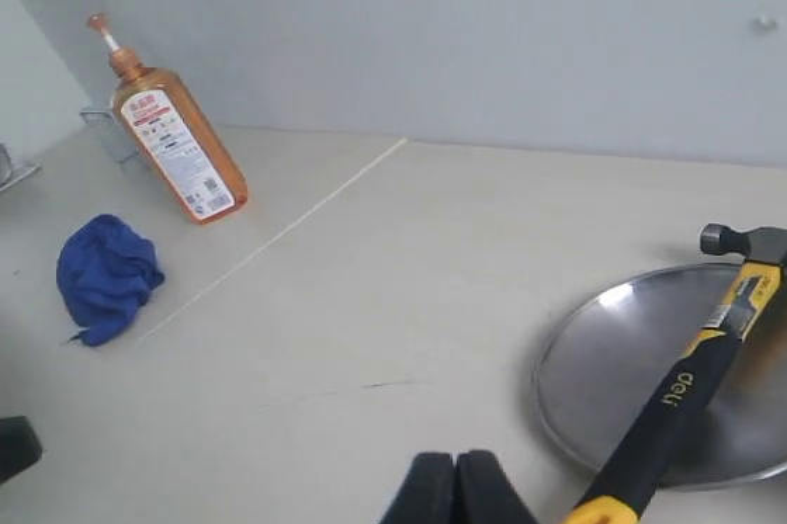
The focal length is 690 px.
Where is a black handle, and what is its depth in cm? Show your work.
Pixel: (666, 422)
Opposite edges: (643, 410), (684, 439)
Size in pixels = √((684 − 643)² + (439 − 410)²) = 50 px
Physical size ≈ 2.7 cm
Distance = focal length × physical size ÷ size in pixels = 690 × 2.7 ÷ 50 = 37.3 cm
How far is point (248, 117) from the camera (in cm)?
131.6
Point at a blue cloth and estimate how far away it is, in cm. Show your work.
Pixel: (107, 270)
Opposite edges: (72, 317), (136, 235)
Size in pixels = √((136 − 72)² + (317 − 235)²) = 104 px
Physical size ≈ 13.3 cm
Distance = focal length × physical size ÷ size in pixels = 690 × 13.3 ÷ 104 = 88.2 cm
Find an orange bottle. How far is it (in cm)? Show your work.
Pixel: (155, 106)
Opposite edges: (132, 134), (190, 95)
Size in pixels = √((190 − 132)² + (134 − 95)²) = 70 px
Physical size ≈ 9.3 cm
Distance = focal length × physical size ÷ size in pixels = 690 × 9.3 ÷ 70 = 91.7 cm
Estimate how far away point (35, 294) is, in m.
1.043
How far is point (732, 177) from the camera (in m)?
0.626
